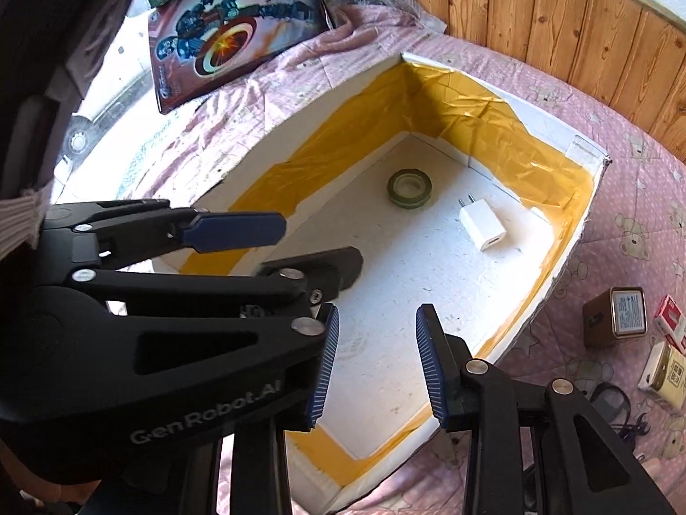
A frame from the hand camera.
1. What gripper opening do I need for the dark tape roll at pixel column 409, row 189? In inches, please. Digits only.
1.9
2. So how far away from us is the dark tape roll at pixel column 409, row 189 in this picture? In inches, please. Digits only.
12.3
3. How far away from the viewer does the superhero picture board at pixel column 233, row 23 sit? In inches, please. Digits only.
18.0
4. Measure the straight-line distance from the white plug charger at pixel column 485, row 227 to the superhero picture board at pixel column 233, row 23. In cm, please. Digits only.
65.0
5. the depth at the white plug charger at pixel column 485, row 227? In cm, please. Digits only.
26.2
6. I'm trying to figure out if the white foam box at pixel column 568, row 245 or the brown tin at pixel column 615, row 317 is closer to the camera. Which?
white foam box
